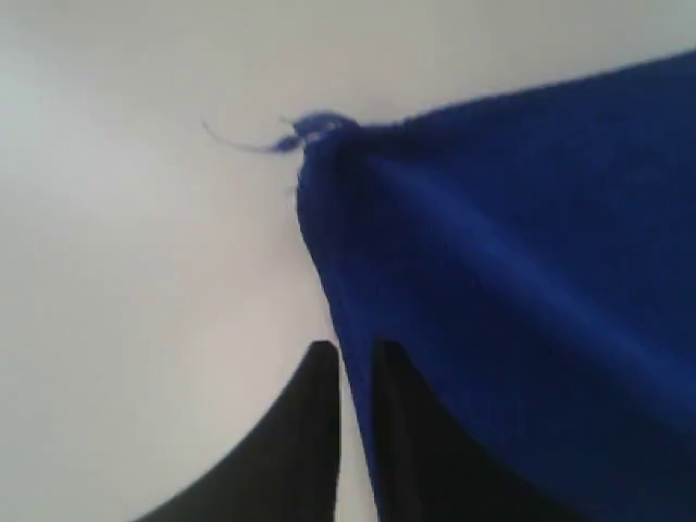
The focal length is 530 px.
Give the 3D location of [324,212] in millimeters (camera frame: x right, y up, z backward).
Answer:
(-8, 9, -203)

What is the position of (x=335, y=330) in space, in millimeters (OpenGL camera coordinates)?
(-4, -33, -188)

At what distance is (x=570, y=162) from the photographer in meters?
0.19

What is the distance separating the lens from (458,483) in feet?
0.22

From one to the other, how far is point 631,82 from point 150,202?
186 millimetres

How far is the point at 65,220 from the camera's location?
0.708ft

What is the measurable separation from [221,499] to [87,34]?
23.5 cm

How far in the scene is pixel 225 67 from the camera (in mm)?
223

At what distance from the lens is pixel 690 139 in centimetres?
19.0

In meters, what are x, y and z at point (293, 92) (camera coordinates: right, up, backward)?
(-0.021, 0.058, -0.216)

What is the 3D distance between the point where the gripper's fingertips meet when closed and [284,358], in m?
0.07

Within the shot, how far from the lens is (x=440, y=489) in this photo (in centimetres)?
6.5

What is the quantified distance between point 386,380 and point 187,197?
0.459ft

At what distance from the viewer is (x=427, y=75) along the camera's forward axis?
0.21 meters

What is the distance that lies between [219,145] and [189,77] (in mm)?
35

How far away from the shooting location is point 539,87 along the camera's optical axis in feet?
0.66

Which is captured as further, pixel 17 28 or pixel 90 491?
pixel 17 28

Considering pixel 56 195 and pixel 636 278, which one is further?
pixel 56 195

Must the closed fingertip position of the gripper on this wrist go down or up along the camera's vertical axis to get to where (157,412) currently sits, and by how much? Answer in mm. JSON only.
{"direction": "down", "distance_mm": 30}

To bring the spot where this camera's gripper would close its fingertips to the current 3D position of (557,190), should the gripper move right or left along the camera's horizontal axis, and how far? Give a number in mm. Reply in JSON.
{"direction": "right", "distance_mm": 74}

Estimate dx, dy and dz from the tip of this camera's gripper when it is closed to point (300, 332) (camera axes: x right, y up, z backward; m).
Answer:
(-0.018, -0.002, -0.070)

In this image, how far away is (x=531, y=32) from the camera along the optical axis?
20.6 centimetres

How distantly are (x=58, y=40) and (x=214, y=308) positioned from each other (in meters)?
0.14

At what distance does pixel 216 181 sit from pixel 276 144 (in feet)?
0.09

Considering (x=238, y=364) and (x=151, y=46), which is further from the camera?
(x=151, y=46)
